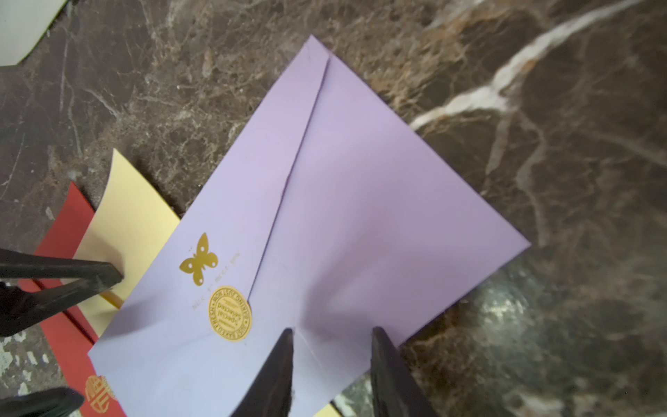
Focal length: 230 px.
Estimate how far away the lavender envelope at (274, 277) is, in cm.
10.7
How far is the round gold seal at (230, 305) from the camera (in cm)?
11.1
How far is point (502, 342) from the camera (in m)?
0.083
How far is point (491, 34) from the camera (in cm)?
7.8
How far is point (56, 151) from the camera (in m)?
0.162
